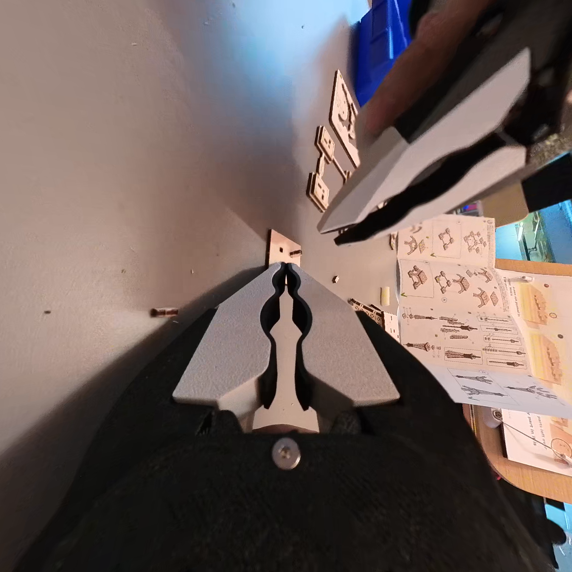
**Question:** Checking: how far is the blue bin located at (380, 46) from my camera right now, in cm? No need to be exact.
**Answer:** 30

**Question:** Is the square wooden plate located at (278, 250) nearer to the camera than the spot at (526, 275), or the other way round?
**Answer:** square wooden plate located at (278, 250)

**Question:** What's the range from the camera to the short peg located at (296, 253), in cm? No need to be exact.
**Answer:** 17

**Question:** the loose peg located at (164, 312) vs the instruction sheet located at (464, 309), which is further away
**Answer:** instruction sheet

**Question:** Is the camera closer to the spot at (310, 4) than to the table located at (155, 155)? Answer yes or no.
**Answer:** No.

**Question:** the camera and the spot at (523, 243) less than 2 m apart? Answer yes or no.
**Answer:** No.

